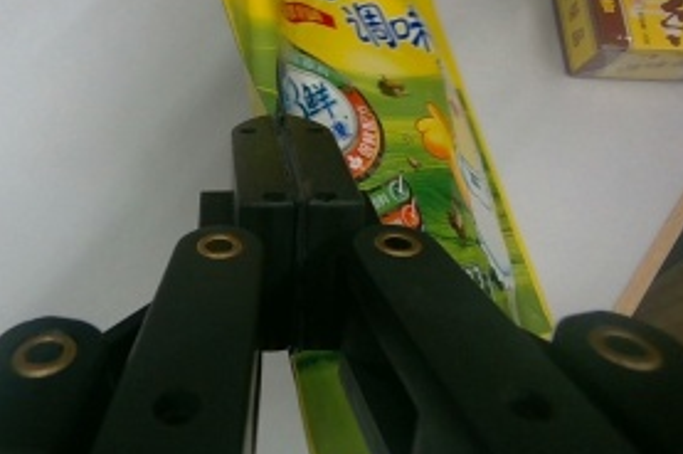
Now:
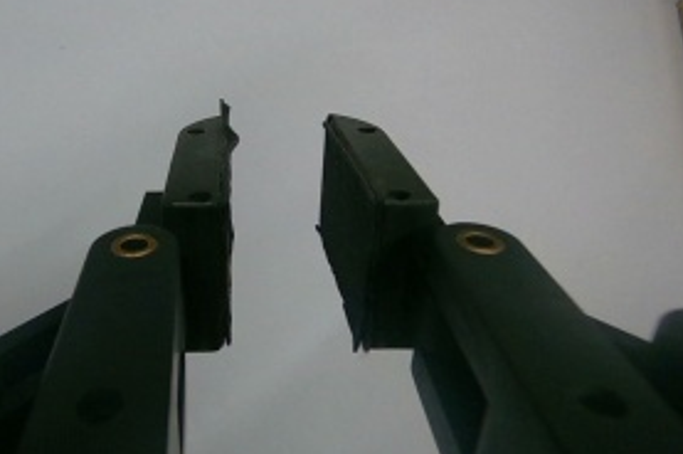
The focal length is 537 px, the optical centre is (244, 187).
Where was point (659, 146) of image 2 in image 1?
[505, 33]
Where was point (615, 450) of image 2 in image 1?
on the gripper
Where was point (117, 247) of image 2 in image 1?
on the gripper
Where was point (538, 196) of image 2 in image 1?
hidden
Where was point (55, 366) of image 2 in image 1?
on the gripper
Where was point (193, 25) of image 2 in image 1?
out of view
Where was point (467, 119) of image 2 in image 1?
hidden
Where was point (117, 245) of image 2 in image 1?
on the gripper
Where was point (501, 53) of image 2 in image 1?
out of view
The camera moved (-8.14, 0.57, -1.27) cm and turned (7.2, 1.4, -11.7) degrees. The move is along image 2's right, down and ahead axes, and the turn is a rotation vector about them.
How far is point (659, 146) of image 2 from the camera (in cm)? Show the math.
In image 1: (505, 33)
Lens distortion: small
With the camera's turn undone = (505, 33) rotated by (-7.2, -1.4, 11.7) degrees = (502, 157)
Parallax in x = 502 - 659 = -157 px
Pixels from centre = 502 - 244 = 258 px
Depth = (focal length * move right - pixels from centre * move ahead) / parallax = (537 * (-8.14) - 258 * (-1.27)) / (-157) = (-4371.18 - (-327.66)) / (-157) = -4043.52 / (-157) = 25.8 cm
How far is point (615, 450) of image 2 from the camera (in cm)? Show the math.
In image 1: it moves with the camera, so can't triangulate
Depth: about 4.7 cm
